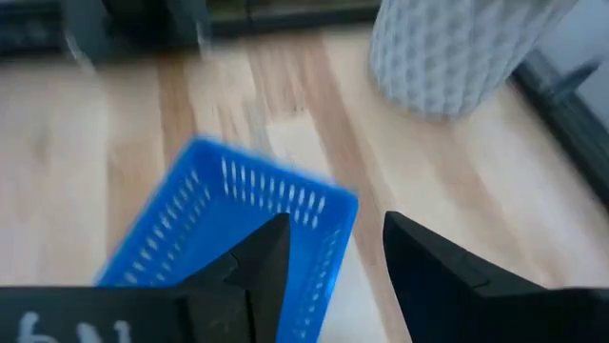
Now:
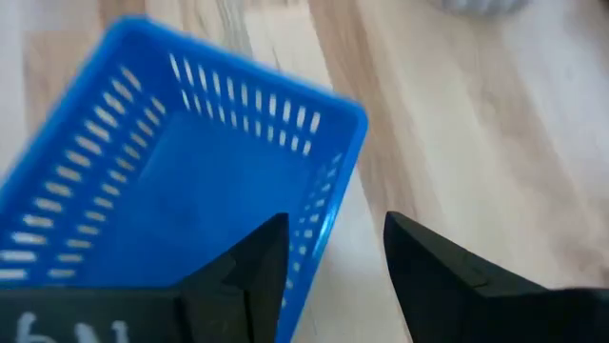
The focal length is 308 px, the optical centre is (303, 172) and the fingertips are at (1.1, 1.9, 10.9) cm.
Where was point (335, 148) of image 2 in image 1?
[336, 222]
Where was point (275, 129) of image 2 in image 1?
[291, 208]
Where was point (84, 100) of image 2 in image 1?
[170, 193]
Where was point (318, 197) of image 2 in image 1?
[324, 259]
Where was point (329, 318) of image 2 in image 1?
out of view
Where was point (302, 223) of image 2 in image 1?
[313, 281]
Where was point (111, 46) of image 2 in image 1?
[191, 159]
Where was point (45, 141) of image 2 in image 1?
[145, 221]
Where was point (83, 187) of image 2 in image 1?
[157, 252]
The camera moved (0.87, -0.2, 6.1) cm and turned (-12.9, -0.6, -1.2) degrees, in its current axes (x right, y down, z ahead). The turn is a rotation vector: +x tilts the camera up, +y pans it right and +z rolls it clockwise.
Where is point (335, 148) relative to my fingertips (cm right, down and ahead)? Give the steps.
Match in image 1: (336, 222)
Lens distortion: small
Corrected for the turn = (336, 222) rotated by (12.9, 0.6, 1.2) degrees = (339, 153)
Disparity in y = 153 - 148 = 5 px, too small to triangulate
Depth ≈ 14.8 cm
Right of the camera = (x - centre x) · depth / focal length = (335 - 303) · 14.8 / 308 = 1.5 cm
Down from the camera = (y - centre y) · depth / focal length = (148 - 172) · 14.8 / 308 = -1.2 cm
Offset = (right, down, depth) - fingertips = (1.5, -1.2, 14.8) - (1.1, 1.9, 10.9) = (0.4, -3.1, 3.9) cm
Between the fingers? no
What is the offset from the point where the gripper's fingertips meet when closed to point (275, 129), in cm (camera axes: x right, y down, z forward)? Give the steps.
Match in image 1: (291, 208)
Lens distortion: small
Corrected for the turn = (291, 208) rotated by (12.9, 0.6, 1.2) degrees = (294, 138)
Disparity in x = 294 - 275 = 19 px
Pixels from centre = 294 - 303 = -9 px
Depth = (focal length · move right - pixels from centre · move ahead) / disparity = (308 · 0.87 - (-9) · 6.1) / 19 = (267.96 - (-54.9)) / 19 = 322.86 / 19 = 17.0 cm
Right of the camera = (x - centre x) · depth / focal length = (275 - 303) · 17.0 / 308 = -1.5 cm
Down from the camera = (y - centre y) · depth / focal length = (129 - 172) · 17.0 / 308 = -2.4 cm
Offset = (right, down, depth) - fingertips = (-1.5, -2.4, 17.0) - (1.1, 1.9, 10.9) = (-2.6, -4.3, 6.1) cm
Between the fingers? no
